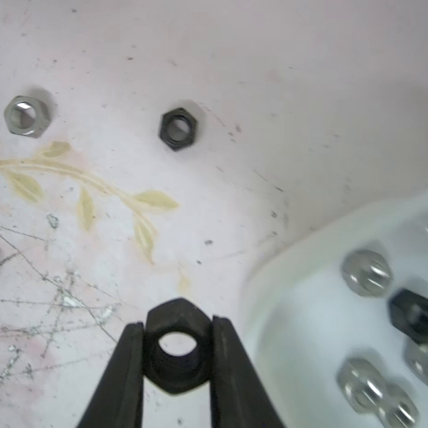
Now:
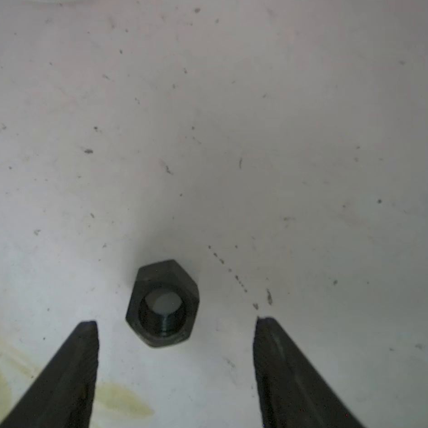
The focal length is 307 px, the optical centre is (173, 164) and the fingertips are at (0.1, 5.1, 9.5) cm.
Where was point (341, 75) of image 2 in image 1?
[260, 7]
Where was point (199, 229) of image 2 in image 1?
[194, 93]
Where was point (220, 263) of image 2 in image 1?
[208, 111]
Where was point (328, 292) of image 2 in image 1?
[270, 121]
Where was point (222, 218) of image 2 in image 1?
[206, 85]
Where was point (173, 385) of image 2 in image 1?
[188, 187]
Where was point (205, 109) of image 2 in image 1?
[190, 31]
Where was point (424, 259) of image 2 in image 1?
[319, 96]
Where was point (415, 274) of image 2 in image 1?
[316, 104]
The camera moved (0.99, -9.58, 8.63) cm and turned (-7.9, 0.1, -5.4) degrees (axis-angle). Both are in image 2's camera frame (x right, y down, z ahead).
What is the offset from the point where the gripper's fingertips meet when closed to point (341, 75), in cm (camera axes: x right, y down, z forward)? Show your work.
Same point in image 1: (260, 7)
Lens distortion: small, but non-square pixels can throw off triangulation
Depth ≈ 11.4 cm
Right of the camera ≈ 6.3 cm
Down from the camera ≈ -3.1 cm
From the fingertips = (right, down, depth) − fingertips = (6.3, -3.1, 11.4) − (0.1, 5.1, 9.5) = (6.2, -8.2, 1.9) cm
Between the fingers? no
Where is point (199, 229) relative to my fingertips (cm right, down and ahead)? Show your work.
Same point in image 1: (194, 93)
Lens distortion: small, but non-square pixels can throw off triangulation
Depth ≈ 11.9 cm
Right of the camera = (x − centre x) × depth ÷ focal length = (199 − 173) × 11.9 ÷ 307 = 1.0 cm
Down from the camera = (y − centre y) × depth ÷ focal length = (229 − 164) × 11.9 ÷ 307 = 2.5 cm
From the fingertips = (right, down, depth) − fingertips = (1.0, 2.5, 11.9) − (0.1, 5.1, 9.5) = (0.9, -2.6, 2.4) cm
Between the fingers? no
